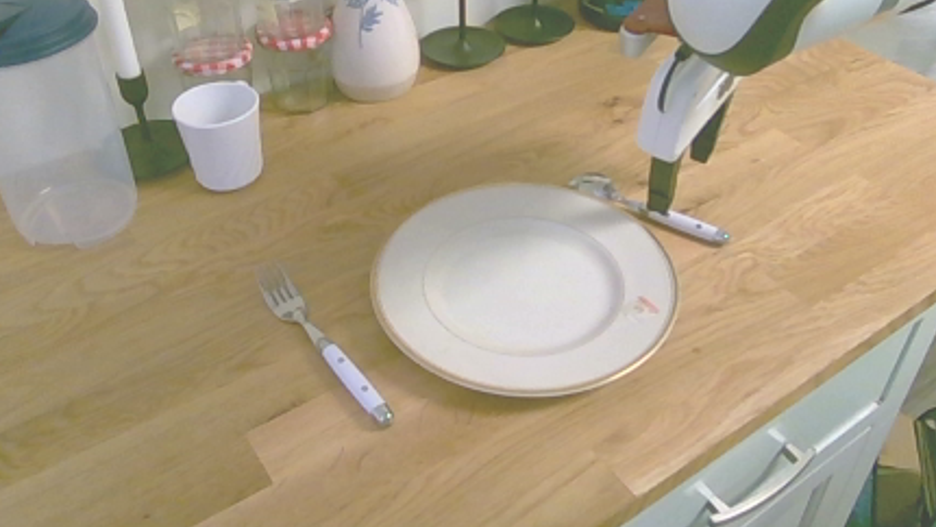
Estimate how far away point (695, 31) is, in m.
0.524
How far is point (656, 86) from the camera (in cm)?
64.3
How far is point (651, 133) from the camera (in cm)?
66.2
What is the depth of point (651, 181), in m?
0.754
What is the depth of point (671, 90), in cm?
63.7
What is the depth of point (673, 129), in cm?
64.9
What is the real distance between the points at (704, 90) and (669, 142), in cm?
5.6
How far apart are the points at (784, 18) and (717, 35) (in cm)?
4.2
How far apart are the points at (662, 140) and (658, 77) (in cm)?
5.0
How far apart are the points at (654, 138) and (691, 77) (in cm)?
5.6
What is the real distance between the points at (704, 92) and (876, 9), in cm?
16.3
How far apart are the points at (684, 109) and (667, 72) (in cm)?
3.6
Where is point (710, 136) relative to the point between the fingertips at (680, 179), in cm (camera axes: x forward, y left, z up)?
0.1, -2.9, 4.1
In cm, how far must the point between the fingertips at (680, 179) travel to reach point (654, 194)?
5.2
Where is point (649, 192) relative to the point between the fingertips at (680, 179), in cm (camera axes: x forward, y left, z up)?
-3.5, 3.7, -1.2
